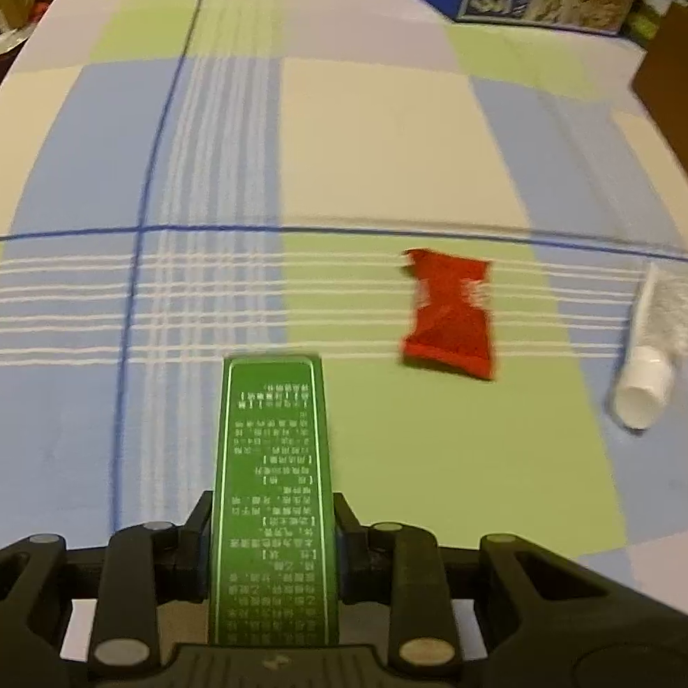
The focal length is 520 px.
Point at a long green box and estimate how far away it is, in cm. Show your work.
Location: (273, 486)
Edges: (213, 499), (333, 499)
Span in pixels = 333 - 213 = 120 px
Actual span ≈ 3.0 cm
Depth = focal length * actual span / span in pixels = 520 * 3.0 / 120 = 13.0 cm
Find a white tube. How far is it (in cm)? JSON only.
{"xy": [652, 347], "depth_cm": 22.0}
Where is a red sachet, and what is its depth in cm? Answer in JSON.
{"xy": [449, 315], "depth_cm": 22.0}
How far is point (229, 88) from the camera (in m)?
0.310
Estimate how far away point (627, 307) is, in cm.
25.4
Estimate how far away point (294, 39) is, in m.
0.346
